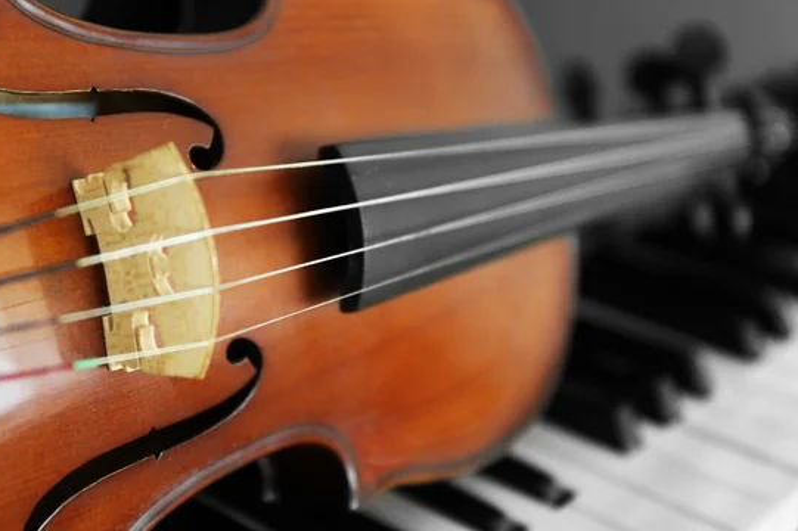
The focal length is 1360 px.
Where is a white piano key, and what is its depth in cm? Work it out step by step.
Pixel: (722, 463)
Edge pixels: (648, 432), (788, 490)
Apparent span = √((788 - 648)² + (490 - 432)²) = 152 px
Physical span ≈ 4.7 cm
Distance from the camera = focal length · physical span / apparent span = 1360 · 4.7 / 152 = 42.1 cm
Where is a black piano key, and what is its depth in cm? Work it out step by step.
Pixel: (707, 282)
Edge pixels: (609, 247), (786, 316)
Apparent span = √((786 - 609)² + (316 - 247)²) = 190 px
Physical span ≈ 7.0 cm
Distance from the camera = focal length · physical span / apparent span = 1360 · 7.0 / 190 = 50.1 cm
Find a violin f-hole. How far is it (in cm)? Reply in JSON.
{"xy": [58, 101], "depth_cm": 30.7}
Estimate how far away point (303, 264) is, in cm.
33.7
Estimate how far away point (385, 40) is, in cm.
38.9
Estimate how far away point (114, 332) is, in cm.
30.5
